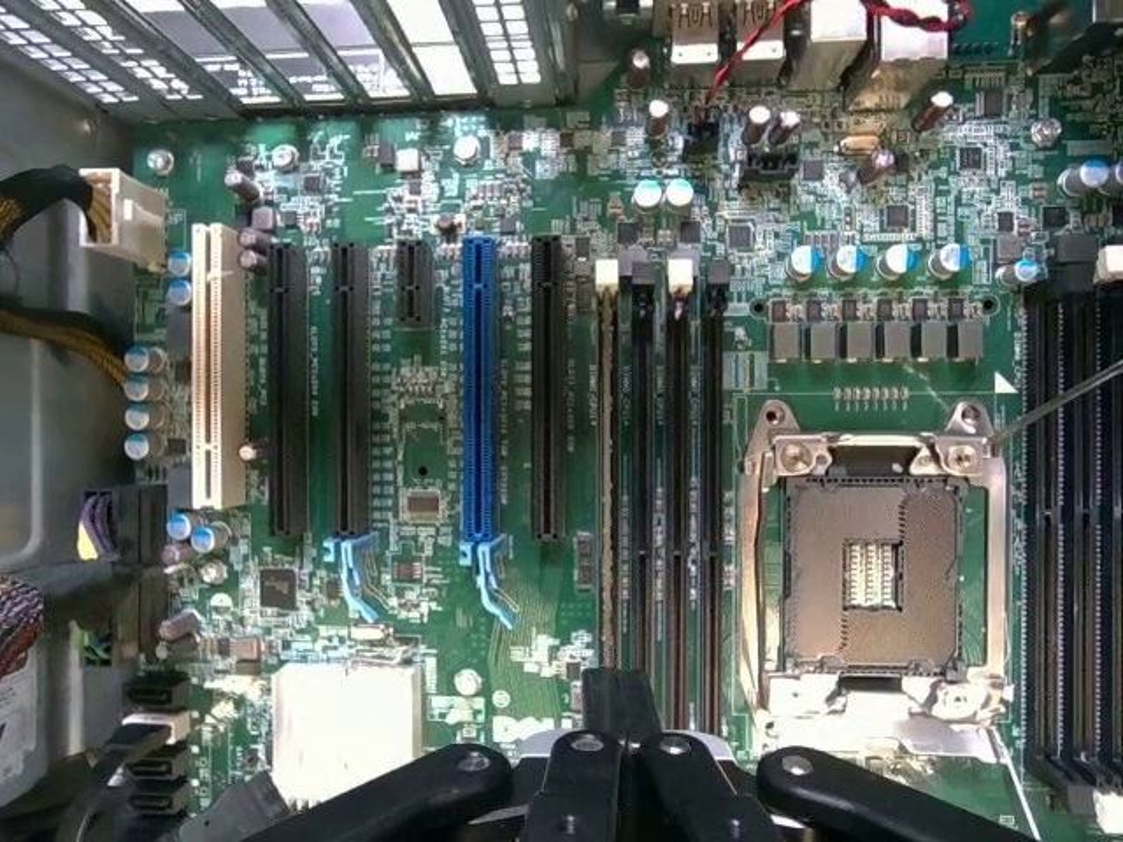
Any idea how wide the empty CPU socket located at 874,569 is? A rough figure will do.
Approx. 2in.

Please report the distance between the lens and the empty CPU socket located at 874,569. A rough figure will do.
Approx. 8in.

